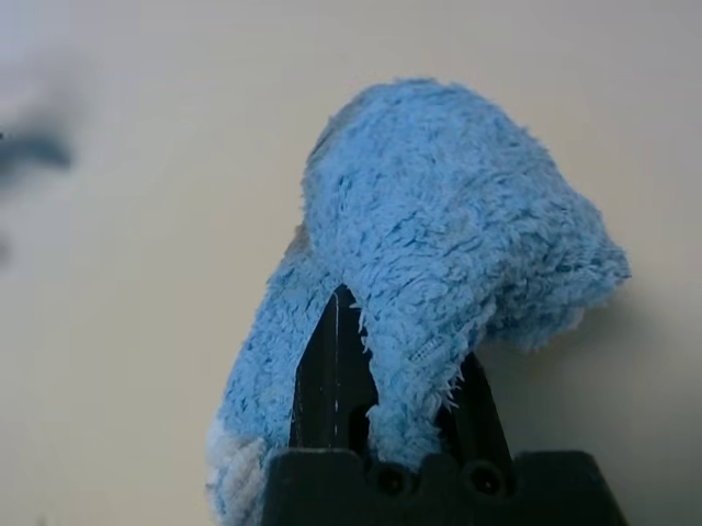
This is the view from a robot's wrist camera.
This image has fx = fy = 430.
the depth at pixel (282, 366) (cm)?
11.1 centimeters
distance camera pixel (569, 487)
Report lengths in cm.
5.8 centimeters
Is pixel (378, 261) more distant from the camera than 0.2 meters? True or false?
false
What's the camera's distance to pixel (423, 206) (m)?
0.093 meters
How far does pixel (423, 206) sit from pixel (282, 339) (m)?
0.052 meters
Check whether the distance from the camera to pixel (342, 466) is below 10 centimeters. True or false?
true
